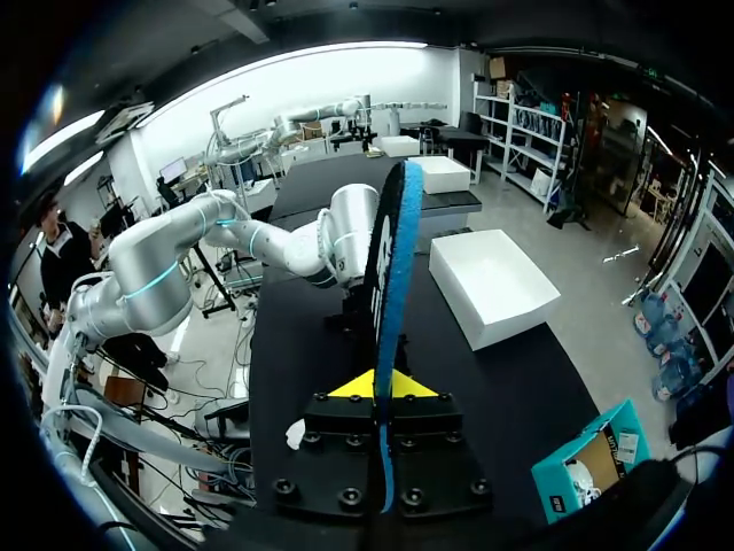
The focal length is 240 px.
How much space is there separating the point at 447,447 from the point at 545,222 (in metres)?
3.453

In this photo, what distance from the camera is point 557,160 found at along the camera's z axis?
2.286 metres

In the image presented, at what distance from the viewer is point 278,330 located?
748 mm

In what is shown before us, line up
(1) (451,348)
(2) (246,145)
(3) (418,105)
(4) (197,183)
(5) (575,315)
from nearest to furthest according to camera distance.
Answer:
1. (1) (451,348)
2. (2) (246,145)
3. (5) (575,315)
4. (3) (418,105)
5. (4) (197,183)

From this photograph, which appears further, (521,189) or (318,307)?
(521,189)

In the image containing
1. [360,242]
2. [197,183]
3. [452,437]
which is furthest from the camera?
[197,183]

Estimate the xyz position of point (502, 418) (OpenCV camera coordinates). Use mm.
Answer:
(309, 353, 500)

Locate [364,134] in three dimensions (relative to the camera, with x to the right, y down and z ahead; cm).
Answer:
(-12.8, -93.9, 132.5)

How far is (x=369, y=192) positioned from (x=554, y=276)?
226.5 centimetres

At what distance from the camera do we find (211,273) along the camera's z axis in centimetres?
153.0

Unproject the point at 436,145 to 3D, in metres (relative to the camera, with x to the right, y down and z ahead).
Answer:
(0.820, -2.158, 3.288)

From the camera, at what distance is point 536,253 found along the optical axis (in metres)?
2.187

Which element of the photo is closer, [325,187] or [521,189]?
[325,187]

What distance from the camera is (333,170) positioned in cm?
188.3

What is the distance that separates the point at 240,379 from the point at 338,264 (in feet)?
4.928

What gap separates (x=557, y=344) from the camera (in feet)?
2.053

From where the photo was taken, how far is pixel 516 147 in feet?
9.893

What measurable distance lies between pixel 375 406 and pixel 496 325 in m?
0.570

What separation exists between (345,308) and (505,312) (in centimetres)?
41.6

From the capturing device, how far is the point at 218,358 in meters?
1.478

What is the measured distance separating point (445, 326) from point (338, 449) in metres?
0.695

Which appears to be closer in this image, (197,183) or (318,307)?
(318,307)

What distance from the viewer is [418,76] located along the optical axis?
126.46 inches
